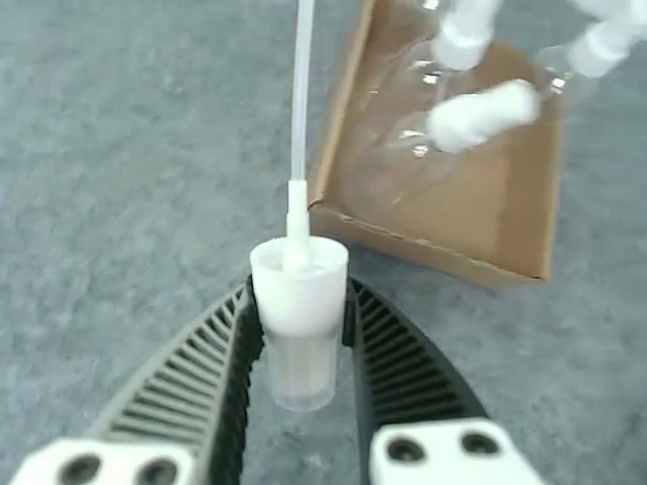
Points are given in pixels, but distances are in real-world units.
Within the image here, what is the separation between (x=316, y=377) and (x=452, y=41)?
0.601ft

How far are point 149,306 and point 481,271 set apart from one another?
0.214 metres

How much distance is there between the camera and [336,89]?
1.208 feet

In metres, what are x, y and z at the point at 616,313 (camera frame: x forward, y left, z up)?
(0.346, -0.223, -0.052)

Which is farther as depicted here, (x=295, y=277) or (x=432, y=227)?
(x=432, y=227)

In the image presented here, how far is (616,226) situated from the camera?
371mm

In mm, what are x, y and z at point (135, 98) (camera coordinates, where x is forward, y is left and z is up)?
(330, 134, 106)

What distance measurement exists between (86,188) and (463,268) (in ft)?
0.839

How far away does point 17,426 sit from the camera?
0.828 feet

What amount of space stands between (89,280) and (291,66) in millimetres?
220

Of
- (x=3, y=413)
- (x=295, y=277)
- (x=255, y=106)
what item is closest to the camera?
(x=295, y=277)

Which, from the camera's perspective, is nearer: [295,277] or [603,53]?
[295,277]

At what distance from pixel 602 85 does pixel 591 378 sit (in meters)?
0.263

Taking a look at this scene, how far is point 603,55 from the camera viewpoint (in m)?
0.259

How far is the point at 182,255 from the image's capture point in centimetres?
30.0

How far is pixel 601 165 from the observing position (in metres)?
0.387

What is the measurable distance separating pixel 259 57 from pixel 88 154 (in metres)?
0.148

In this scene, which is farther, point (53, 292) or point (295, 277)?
point (53, 292)

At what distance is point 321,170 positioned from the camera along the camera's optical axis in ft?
0.922

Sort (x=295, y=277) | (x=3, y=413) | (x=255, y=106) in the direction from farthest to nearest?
(x=255, y=106) > (x=3, y=413) > (x=295, y=277)

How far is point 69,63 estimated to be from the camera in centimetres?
32.9

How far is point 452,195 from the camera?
14.13 inches

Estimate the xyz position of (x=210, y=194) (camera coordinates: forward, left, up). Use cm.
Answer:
(31.7, 7.7, 3.5)
